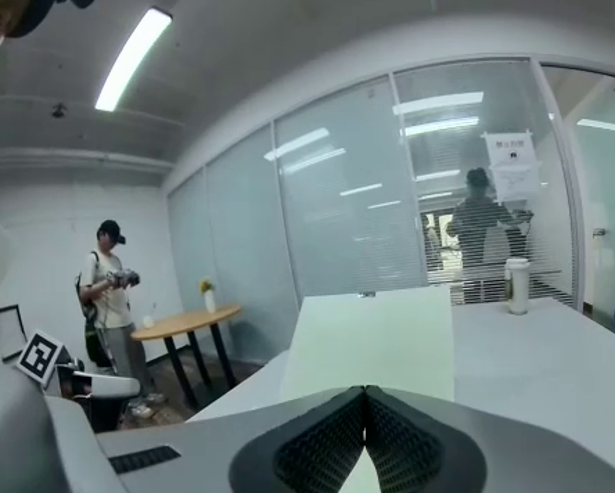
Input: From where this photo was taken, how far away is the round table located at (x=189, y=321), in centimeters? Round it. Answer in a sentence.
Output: The round table located at (x=189, y=321) lies at roughly 157 cm from the camera.
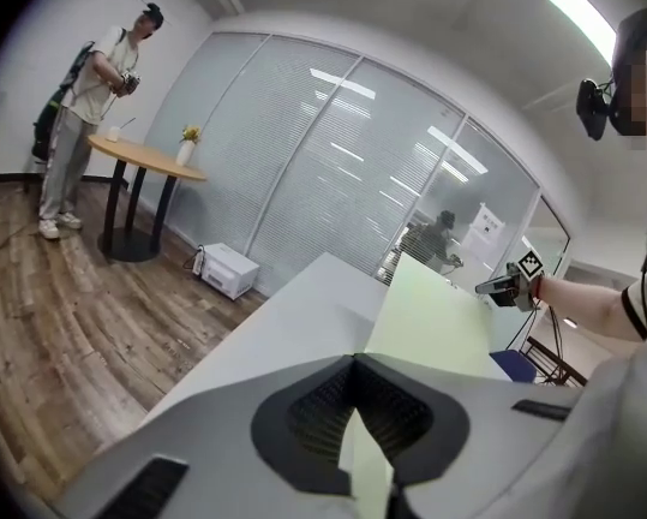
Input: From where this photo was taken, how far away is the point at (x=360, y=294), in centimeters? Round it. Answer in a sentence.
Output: The point at (x=360, y=294) lies at roughly 57 cm from the camera.
